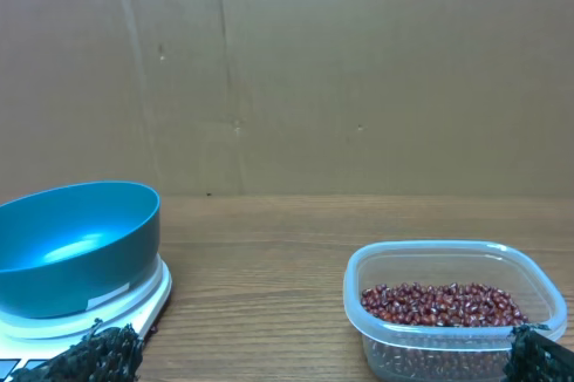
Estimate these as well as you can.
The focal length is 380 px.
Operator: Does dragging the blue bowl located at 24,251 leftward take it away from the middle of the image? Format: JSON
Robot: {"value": "yes"}
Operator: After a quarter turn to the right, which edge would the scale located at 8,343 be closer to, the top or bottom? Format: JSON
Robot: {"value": "top"}
